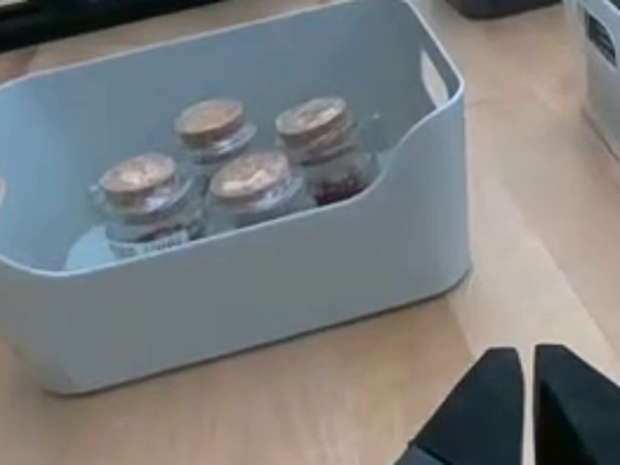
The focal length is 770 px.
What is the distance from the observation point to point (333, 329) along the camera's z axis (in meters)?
0.298

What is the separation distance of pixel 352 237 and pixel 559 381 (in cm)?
18.6

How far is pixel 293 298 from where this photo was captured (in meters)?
0.285

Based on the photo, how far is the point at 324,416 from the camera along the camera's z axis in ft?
0.866

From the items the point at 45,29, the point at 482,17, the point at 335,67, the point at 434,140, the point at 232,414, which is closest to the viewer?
the point at 434,140

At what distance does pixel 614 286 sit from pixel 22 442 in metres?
0.224

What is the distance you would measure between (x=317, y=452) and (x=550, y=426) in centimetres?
18.1

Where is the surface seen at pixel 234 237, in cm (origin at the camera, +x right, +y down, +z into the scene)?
(-2.4, 0.2, 26.4)

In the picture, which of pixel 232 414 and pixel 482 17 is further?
pixel 482 17

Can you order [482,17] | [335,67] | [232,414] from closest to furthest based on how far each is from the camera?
1. [232,414]
2. [335,67]
3. [482,17]

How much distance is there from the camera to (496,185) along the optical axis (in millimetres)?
351

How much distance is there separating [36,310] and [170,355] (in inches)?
1.89

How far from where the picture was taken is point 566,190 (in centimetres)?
33.3

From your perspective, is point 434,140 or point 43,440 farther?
point 43,440

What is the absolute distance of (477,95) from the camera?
42.9 centimetres

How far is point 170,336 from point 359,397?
7.2 cm

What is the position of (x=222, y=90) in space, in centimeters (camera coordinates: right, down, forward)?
(-3.9, -6.7, 37.7)

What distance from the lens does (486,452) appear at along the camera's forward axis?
0.070 metres

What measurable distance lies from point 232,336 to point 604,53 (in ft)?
0.640

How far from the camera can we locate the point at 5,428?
30.3cm

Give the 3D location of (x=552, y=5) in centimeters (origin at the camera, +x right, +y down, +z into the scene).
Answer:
(17.0, -15.9, 51.5)

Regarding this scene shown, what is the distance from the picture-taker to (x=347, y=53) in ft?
1.187

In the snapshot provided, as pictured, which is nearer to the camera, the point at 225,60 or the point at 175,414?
the point at 175,414
